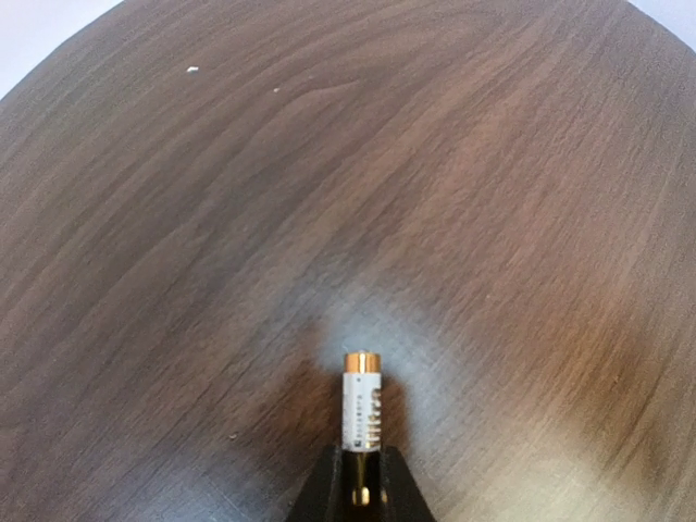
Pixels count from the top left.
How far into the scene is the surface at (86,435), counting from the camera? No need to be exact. 10 centimeters
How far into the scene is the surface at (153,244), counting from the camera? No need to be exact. 12 centimeters
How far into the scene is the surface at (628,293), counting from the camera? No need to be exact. 11 centimeters
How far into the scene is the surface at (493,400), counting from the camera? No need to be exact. 10 centimeters
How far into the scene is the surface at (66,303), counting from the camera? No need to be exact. 11 centimeters
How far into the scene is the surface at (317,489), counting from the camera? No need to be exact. 7 centimeters
